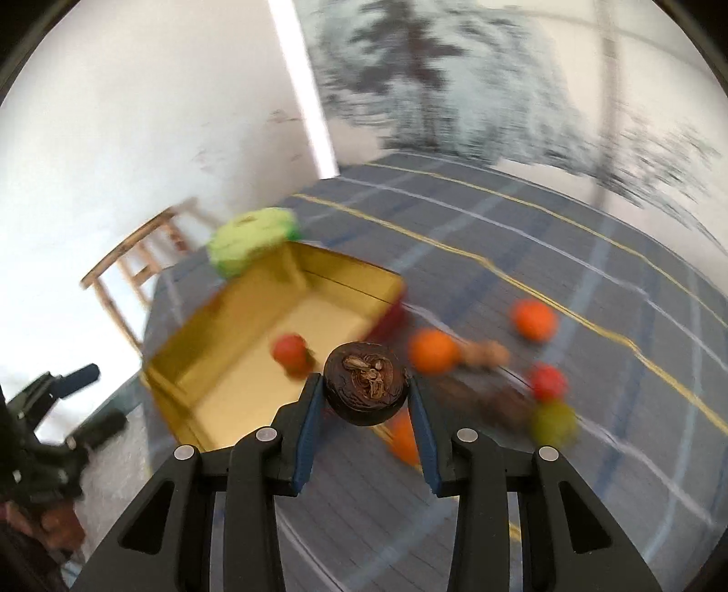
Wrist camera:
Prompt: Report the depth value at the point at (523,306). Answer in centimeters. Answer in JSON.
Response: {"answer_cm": 22.9}

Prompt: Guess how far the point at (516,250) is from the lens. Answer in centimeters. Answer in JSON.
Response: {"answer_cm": 32.7}

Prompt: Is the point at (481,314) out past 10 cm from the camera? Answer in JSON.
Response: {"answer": true}

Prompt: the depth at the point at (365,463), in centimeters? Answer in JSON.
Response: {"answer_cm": 18.7}

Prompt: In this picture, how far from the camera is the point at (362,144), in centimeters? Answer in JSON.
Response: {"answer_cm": 89.2}

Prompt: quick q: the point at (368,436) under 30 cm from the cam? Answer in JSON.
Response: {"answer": true}

